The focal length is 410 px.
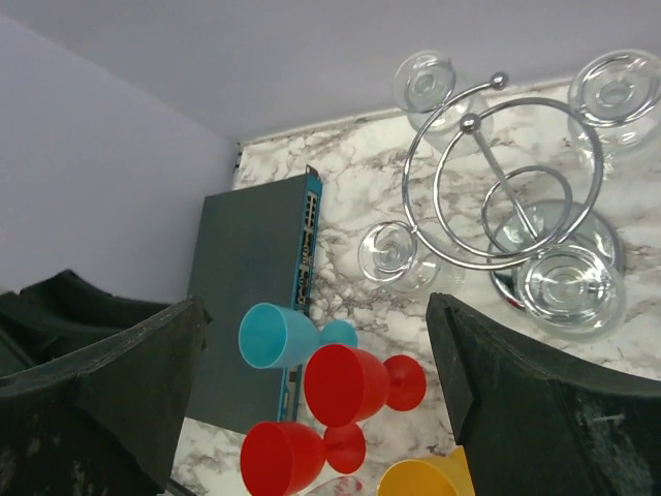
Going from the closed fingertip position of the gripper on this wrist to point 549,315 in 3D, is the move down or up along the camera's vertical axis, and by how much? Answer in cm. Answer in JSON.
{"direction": "down", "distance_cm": 2.4}

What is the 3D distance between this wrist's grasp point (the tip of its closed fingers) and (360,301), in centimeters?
49.1

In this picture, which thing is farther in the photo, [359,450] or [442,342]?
[359,450]

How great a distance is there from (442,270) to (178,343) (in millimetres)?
306

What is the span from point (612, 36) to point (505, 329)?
1.768ft

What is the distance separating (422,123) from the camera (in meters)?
0.353

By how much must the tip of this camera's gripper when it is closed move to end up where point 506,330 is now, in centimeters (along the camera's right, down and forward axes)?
(5.0, 0.1, -4.5)

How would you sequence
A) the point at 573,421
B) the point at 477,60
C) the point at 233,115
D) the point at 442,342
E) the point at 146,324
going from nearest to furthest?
the point at 573,421, the point at 146,324, the point at 442,342, the point at 477,60, the point at 233,115

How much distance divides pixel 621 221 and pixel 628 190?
3.8cm

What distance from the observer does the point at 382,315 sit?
1.986 ft

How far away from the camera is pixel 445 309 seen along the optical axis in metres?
0.130

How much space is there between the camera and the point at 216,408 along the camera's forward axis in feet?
2.289

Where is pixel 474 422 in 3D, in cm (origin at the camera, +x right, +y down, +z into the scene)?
(3.7, 4.4, 10.4)

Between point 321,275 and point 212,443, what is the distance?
38.0 cm

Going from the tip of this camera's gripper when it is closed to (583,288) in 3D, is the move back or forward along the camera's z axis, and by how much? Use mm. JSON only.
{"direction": "forward", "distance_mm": 108}

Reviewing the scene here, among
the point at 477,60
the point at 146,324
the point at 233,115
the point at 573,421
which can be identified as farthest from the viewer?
the point at 233,115

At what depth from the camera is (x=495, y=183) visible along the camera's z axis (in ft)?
1.821

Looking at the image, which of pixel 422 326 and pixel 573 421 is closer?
pixel 573 421

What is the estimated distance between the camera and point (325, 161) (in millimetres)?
755

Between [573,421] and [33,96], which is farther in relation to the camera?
[33,96]

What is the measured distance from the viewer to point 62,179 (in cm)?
67.7

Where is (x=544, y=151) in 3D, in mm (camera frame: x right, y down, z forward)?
(277, -131, 527)

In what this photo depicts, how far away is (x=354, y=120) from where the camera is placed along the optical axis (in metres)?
0.740

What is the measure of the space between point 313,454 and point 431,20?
1.795ft

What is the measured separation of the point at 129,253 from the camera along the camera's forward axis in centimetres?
76.8

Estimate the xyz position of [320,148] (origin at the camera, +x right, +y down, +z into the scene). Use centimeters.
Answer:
(-2.5, -19.5, 77.2)

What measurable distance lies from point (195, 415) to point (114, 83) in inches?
24.75
